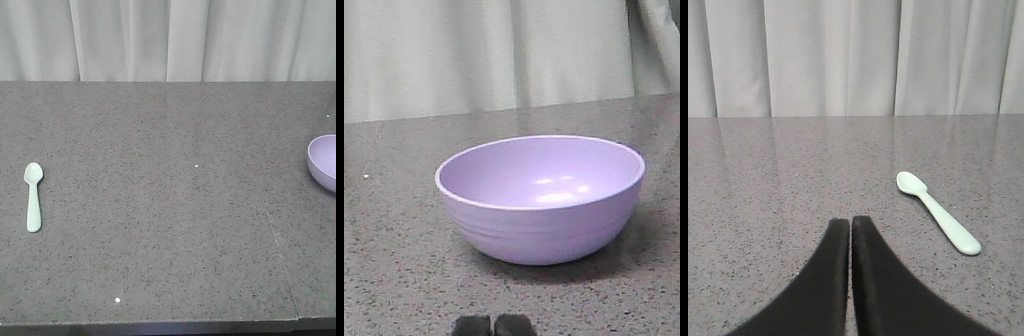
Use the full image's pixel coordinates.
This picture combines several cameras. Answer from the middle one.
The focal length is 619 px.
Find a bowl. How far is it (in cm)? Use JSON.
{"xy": [542, 195], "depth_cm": 44.9}
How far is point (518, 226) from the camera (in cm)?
34.4
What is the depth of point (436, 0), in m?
0.73
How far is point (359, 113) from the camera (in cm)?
77.9
